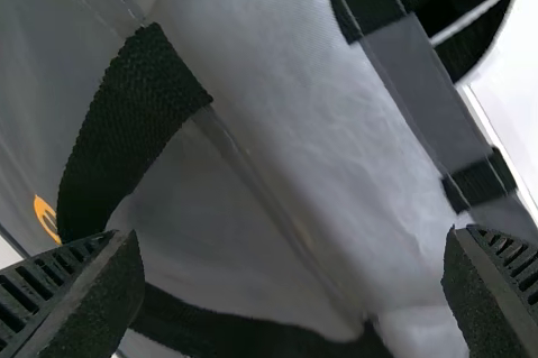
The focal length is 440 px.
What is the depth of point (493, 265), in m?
0.095
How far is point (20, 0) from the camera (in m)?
0.166
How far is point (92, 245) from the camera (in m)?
0.102
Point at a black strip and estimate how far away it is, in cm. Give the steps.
Pixel: (485, 182)
Edges: (449, 199), (507, 167)
Apparent size = √((507 − 449)² + (199 − 167)²) = 66 px
Physical size ≈ 3.6 cm
Distance = focal length × physical size ÷ apparent size = 440 × 3.6 ÷ 66 = 24.0 cm
